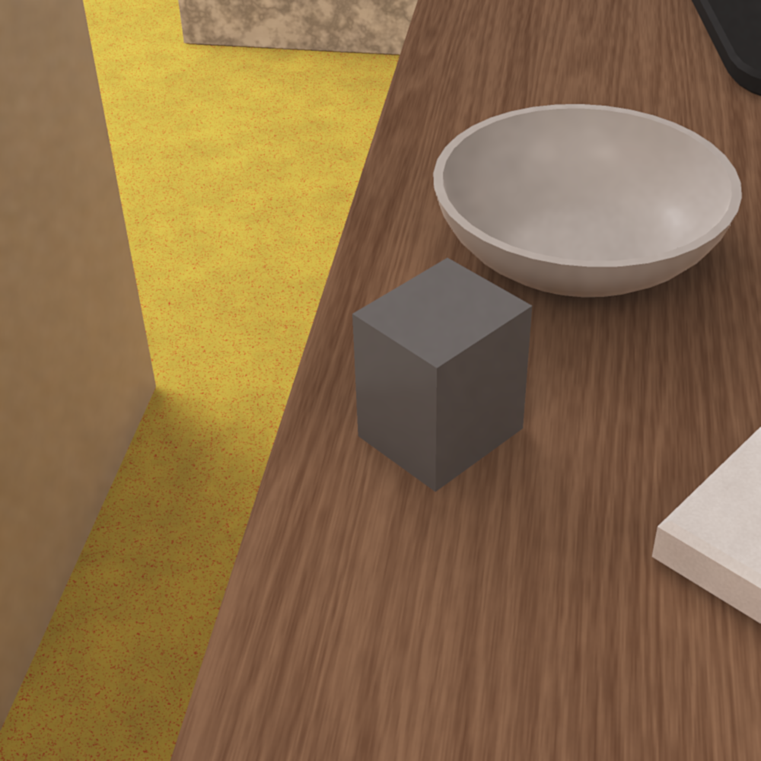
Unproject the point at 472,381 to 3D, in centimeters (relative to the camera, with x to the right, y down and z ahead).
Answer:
(2.4, 0.0, 31.0)

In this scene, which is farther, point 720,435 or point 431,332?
point 720,435

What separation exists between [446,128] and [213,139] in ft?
4.267

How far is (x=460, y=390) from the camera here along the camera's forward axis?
308 mm

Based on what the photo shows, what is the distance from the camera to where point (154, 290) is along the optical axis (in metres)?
1.454

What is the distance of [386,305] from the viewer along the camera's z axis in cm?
31.5

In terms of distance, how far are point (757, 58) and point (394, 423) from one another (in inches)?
10.22

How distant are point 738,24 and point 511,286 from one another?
7.81 inches

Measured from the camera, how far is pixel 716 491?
30.1cm

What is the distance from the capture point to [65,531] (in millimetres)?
1101

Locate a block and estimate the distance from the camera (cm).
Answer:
(440,371), 29.8 cm

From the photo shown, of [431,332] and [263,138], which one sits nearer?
[431,332]

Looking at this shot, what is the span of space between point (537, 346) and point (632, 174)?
0.089m

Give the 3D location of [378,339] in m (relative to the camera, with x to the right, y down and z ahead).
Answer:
(0.000, -0.010, 0.309)

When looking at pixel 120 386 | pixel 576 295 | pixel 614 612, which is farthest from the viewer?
pixel 120 386

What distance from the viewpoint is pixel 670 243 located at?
398mm

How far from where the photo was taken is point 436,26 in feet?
1.763

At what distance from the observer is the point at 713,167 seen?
15.61 inches
